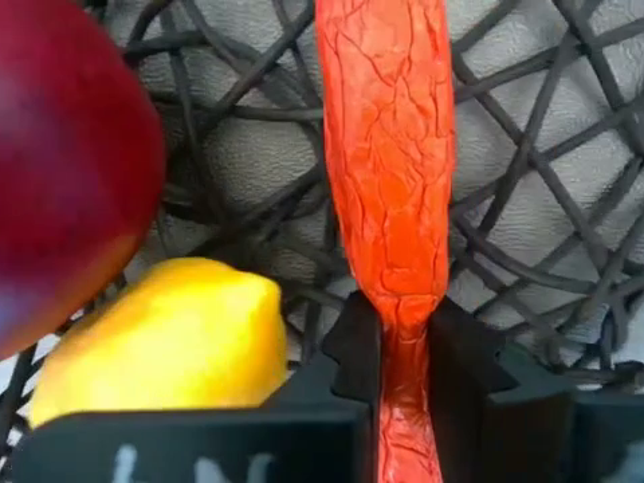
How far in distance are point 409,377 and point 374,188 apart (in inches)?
1.60

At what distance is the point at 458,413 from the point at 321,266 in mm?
68

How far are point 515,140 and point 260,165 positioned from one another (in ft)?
0.234

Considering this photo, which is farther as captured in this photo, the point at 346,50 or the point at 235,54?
the point at 235,54

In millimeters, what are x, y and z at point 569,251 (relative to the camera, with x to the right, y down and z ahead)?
(72, 3, 119)

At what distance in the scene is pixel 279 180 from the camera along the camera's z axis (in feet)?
0.421

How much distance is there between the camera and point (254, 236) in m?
0.128

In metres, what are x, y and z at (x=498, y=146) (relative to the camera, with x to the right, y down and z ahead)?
(0.049, -0.027, 0.117)

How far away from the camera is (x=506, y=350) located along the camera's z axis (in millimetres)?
69

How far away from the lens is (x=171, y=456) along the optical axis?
36 mm

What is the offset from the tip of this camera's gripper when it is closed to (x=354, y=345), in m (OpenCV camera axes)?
(-0.013, 0.000, -0.033)

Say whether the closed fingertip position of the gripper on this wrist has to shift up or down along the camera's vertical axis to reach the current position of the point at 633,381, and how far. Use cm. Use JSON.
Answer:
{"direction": "down", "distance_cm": 2.3}

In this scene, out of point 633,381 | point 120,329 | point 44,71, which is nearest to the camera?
point 44,71

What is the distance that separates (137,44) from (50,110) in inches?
2.34

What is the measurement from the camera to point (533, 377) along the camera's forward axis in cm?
6.1

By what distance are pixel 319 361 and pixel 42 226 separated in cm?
4.9

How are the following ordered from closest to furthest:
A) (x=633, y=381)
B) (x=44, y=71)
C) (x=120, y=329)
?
(x=44, y=71) < (x=120, y=329) < (x=633, y=381)

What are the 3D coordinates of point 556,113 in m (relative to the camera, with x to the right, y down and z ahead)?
(0.064, -0.035, 0.113)

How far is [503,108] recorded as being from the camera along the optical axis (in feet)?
0.377

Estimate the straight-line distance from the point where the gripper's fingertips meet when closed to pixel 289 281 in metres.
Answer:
0.037

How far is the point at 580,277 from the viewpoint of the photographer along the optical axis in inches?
4.81

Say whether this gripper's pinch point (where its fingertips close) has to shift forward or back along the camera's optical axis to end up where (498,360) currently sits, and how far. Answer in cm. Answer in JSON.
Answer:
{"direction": "back", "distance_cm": 4.2}

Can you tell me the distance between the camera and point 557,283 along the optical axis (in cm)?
11.5

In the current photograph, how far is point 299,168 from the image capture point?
4.97 inches

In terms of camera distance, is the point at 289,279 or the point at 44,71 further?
the point at 289,279

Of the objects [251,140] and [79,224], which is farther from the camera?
[251,140]
